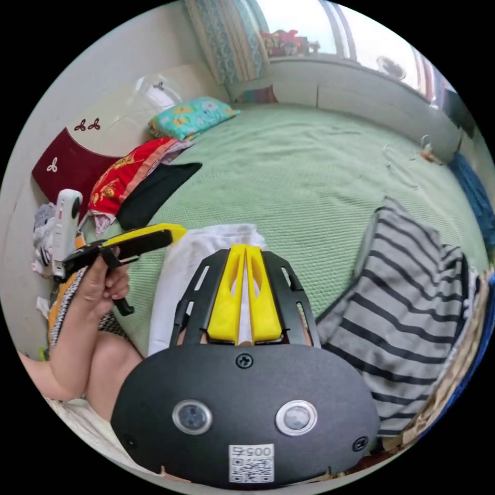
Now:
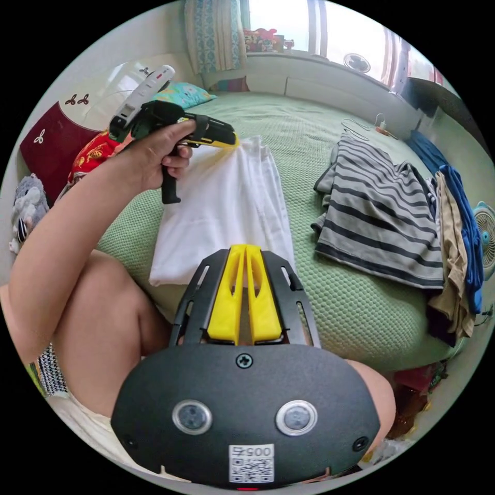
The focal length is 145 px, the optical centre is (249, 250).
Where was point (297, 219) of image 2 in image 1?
hidden
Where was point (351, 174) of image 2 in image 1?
[367, 320]
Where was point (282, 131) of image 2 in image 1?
[302, 187]
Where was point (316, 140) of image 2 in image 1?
[347, 205]
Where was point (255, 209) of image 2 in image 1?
hidden
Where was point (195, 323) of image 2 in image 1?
on the gripper
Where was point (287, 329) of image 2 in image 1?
on the gripper
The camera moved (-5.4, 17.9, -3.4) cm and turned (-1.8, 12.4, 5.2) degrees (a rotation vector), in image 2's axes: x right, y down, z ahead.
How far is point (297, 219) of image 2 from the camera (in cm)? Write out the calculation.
Match in image 1: hidden, so can't triangulate
Depth ~ 19.2 cm
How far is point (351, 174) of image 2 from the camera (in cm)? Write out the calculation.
Match in image 1: (367, 320)
Lens distortion: too large to triangulate
Depth ~ 17.6 cm
